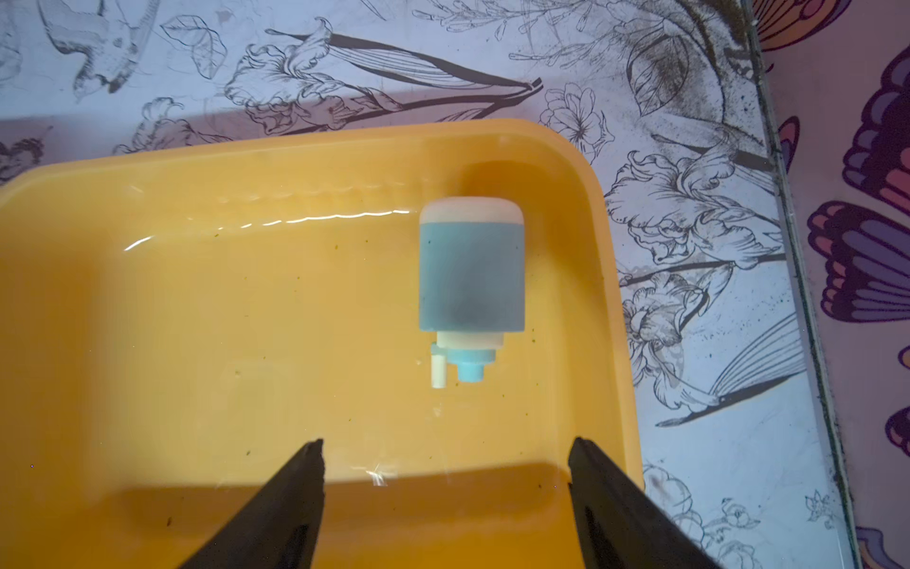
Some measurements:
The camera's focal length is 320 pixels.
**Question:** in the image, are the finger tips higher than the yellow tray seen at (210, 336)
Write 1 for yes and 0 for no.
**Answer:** 0.

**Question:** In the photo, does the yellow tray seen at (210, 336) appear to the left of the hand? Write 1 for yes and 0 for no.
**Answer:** 1

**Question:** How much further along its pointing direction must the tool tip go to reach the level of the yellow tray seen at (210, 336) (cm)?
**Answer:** 13.2 centimeters.

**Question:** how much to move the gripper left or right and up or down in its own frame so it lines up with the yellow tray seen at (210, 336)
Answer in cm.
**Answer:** Left: 17.9 centimeters, down: 5.5 centimeters.

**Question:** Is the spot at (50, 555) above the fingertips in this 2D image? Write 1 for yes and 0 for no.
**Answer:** 0.

